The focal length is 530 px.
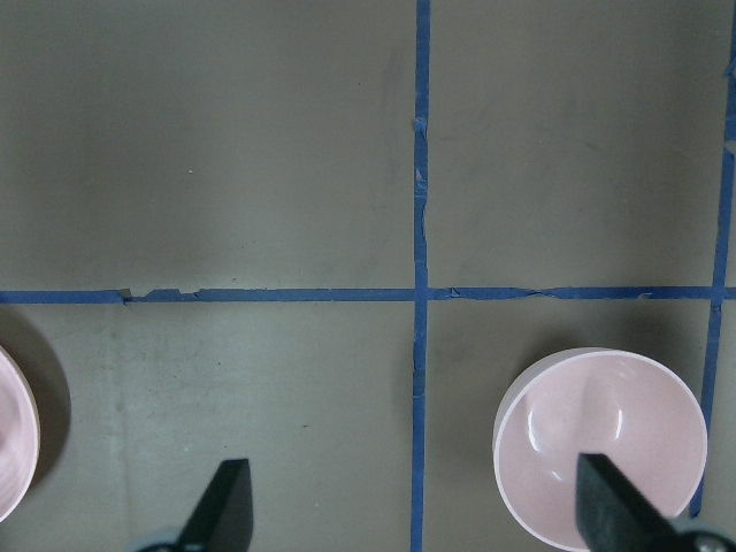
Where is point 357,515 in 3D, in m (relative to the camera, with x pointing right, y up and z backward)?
(-0.015, -0.204, -0.446)

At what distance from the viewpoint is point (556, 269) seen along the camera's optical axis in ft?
1.37

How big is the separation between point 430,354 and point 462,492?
0.12 meters

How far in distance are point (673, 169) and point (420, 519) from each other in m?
0.35

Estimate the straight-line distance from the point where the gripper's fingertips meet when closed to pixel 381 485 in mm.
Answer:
306

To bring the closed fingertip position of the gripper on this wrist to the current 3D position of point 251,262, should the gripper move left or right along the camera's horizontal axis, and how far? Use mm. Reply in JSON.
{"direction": "left", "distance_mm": 107}

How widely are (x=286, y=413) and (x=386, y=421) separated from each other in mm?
82

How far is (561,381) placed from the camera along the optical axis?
1.406 ft

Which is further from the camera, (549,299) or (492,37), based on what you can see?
(549,299)

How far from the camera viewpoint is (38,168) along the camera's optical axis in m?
0.40

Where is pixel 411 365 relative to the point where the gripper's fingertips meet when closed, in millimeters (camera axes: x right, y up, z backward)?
(18, -15, -268)

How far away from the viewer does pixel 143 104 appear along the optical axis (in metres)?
0.40

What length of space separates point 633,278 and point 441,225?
15.9cm

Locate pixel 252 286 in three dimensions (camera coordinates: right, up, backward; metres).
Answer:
(-0.096, -0.011, -0.416)

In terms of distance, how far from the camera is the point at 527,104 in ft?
1.31

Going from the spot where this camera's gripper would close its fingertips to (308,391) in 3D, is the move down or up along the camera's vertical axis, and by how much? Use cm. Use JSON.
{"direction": "down", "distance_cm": 3.6}

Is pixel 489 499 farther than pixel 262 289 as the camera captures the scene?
Yes

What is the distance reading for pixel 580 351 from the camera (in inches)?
14.84

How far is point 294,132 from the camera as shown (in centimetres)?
40.0

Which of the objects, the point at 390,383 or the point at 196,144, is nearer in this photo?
the point at 196,144

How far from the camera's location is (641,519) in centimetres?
11.3

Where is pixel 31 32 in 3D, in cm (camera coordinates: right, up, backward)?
(-25.2, 17.6, -38.7)

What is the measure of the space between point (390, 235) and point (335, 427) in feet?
0.54

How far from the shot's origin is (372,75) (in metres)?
0.39

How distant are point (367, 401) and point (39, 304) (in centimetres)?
27.0
